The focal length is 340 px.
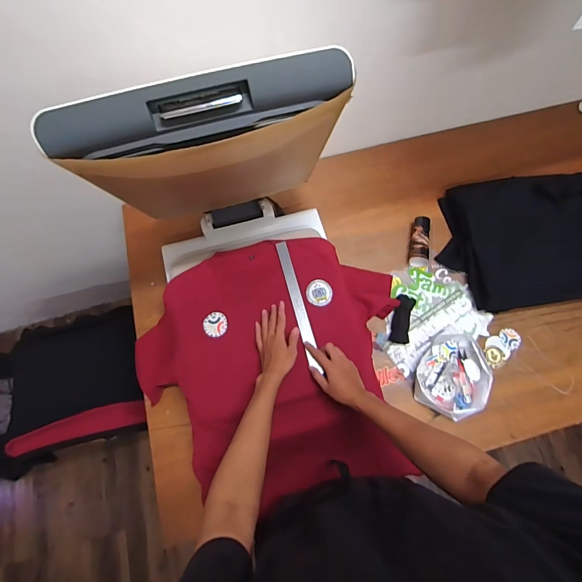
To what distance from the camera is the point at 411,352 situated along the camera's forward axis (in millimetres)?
880

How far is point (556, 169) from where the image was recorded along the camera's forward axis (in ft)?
3.600

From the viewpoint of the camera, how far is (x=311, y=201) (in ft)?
3.414

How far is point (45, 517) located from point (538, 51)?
2.444 meters

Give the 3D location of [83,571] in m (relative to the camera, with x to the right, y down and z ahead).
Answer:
(-0.827, 1.118, 1.360)

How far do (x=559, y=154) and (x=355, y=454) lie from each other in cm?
114.9

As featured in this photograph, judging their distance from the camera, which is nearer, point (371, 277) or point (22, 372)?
point (371, 277)

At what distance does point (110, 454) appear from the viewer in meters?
1.498

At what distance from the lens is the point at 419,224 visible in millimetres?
962

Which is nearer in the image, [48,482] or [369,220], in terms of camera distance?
[369,220]

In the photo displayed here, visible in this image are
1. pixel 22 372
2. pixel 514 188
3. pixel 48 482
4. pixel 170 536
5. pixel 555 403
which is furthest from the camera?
pixel 48 482

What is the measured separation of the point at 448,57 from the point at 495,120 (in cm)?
36.8

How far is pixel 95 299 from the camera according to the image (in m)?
1.718

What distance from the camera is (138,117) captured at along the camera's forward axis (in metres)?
0.432

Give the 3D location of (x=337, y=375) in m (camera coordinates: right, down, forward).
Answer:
(0.096, 0.175, 0.710)

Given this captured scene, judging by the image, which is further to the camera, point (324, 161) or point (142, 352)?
point (324, 161)

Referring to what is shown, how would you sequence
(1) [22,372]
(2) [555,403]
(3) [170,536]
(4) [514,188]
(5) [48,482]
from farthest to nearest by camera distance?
1. (5) [48,482]
2. (1) [22,372]
3. (4) [514,188]
4. (2) [555,403]
5. (3) [170,536]

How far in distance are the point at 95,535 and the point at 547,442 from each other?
2.007 meters

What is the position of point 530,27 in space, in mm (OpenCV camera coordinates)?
(677, -746, 965)

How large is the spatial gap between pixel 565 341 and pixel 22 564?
82.14 inches

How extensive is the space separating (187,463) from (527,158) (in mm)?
1342

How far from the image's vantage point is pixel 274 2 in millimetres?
694

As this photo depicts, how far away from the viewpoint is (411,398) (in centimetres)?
84.3
